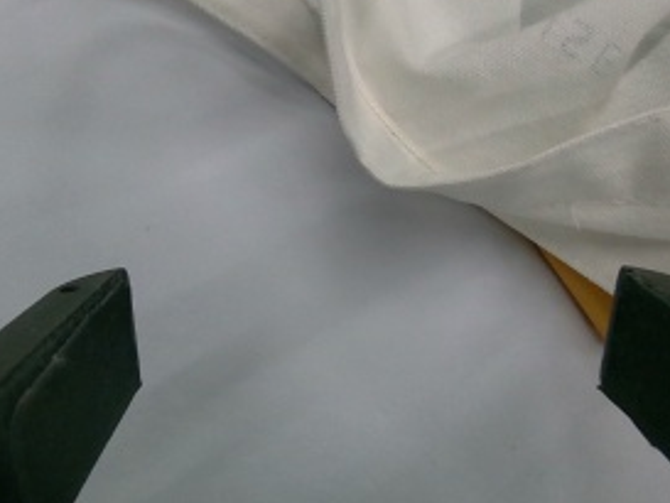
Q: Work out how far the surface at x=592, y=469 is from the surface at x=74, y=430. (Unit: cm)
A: ~15.0 centimetres
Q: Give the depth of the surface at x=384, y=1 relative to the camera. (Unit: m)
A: ~0.159 metres
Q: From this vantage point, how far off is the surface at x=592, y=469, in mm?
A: ~162 millimetres
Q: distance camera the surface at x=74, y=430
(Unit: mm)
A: ~72 millimetres
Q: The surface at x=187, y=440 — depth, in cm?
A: ~13.7 centimetres
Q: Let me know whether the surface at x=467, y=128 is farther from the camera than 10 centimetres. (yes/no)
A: yes
